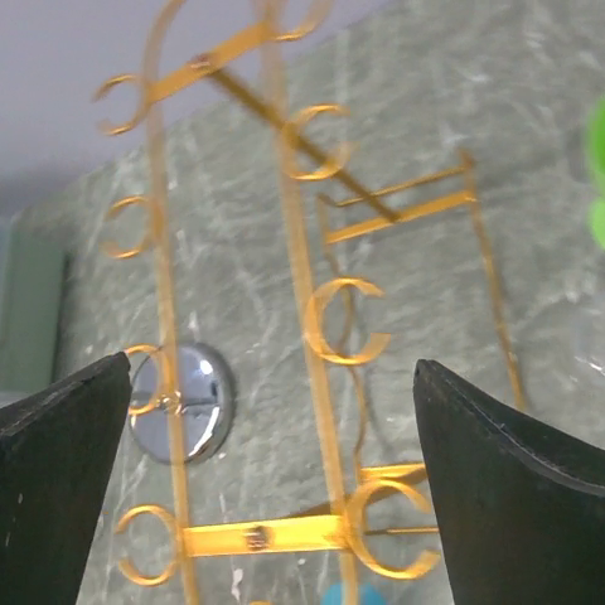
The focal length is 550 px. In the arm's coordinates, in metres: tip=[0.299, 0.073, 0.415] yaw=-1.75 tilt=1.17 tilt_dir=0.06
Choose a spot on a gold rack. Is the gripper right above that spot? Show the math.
Gold rack: pixel (325, 528)
Where the gripper would land: (509, 411)
Offset right in the image ≈ -0.019 m
Offset up in the image ≈ -0.052 m
Image right, in the arm's axes = (cos(yaw), sin(yaw)) = (cos(-1.75), sin(-1.75)) = (-0.178, -0.984)
Image up, in the arm's axes = (-sin(yaw), cos(yaw)) = (0.984, -0.178)
Move = offset right * image right + offset up * image up = -0.019 * (-0.178, -0.984) + (-0.052) * (0.984, -0.178) = (-0.048, 0.028) m
Goal = tip + move = (0.299, 0.073) + (-0.048, 0.028) = (0.251, 0.101) m
Distance to move = sqrt((-0.048)^2 + 0.028^2) = 0.056 m
Lined up (within 0.02 m)? 0.056 >= 0.02, so no
